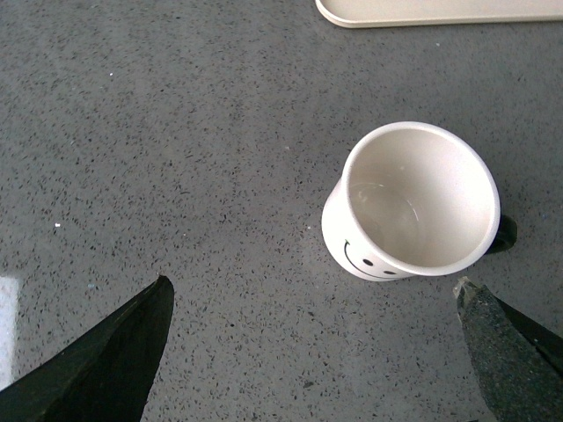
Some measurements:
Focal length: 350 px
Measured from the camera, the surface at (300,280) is eleven inches away.
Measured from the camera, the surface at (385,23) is thirteen inches away.
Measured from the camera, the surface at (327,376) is ten inches away.
